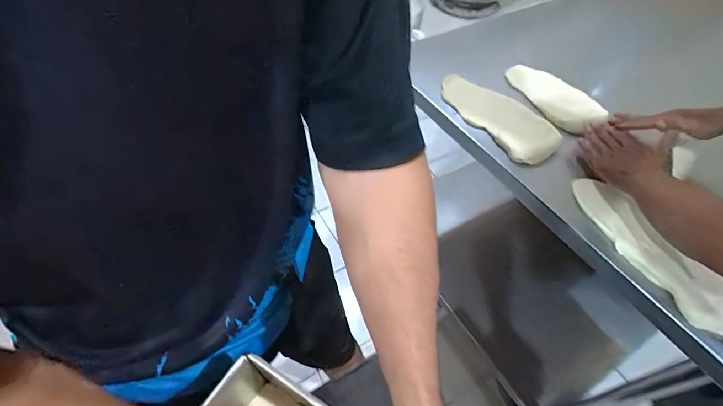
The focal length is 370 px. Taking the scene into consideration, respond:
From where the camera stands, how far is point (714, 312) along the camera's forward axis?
0.481 meters

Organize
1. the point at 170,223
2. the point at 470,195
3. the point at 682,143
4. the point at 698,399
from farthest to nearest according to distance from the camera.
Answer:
the point at 470,195, the point at 682,143, the point at 698,399, the point at 170,223

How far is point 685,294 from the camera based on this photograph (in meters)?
0.509

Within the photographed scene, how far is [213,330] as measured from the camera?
36.5 centimetres

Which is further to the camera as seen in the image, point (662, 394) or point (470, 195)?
point (470, 195)

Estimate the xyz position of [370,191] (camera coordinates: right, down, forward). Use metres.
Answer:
(0.007, -0.008, 0.276)

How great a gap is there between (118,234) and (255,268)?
0.114 meters

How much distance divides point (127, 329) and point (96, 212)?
116mm

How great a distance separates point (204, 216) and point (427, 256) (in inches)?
7.15

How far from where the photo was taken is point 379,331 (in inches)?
11.83

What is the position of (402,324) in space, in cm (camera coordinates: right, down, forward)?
(3.2, 9.3, 28.3)

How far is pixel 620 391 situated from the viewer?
714 mm

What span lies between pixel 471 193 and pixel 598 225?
265 millimetres

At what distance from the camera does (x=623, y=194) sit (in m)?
0.591

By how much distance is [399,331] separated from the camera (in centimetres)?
28.4

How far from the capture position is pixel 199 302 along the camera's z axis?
342 mm

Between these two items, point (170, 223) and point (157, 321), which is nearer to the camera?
point (170, 223)

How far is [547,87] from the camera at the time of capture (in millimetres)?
832

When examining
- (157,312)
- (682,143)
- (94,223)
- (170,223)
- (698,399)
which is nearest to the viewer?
(94,223)

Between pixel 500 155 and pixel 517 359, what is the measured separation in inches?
24.87

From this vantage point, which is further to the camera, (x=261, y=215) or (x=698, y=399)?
(x=698, y=399)

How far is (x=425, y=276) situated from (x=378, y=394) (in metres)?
0.261

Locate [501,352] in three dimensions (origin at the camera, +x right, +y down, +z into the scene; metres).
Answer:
(0.393, 0.417, 1.029)
